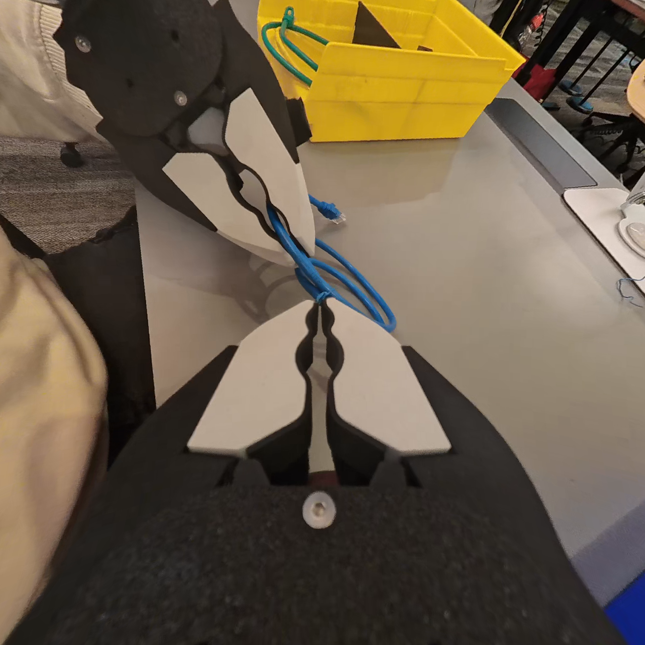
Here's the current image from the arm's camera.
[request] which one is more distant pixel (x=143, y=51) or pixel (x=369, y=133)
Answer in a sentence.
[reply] Of the pair pixel (x=143, y=51) and pixel (x=369, y=133), the one farther out is pixel (x=369, y=133).
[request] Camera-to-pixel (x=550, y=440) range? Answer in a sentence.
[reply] Pixel (x=550, y=440) is at a depth of 236 mm.
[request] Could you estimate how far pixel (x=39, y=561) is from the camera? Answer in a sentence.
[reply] The image puts pixel (x=39, y=561) at a depth of 164 mm.
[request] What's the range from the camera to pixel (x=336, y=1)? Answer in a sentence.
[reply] Relative to the camera, pixel (x=336, y=1) sits at a depth of 383 mm.
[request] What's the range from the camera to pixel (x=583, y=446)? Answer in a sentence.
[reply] The camera sees pixel (x=583, y=446) at a depth of 239 mm.
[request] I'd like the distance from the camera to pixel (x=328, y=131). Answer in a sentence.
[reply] The camera sees pixel (x=328, y=131) at a depth of 346 mm.
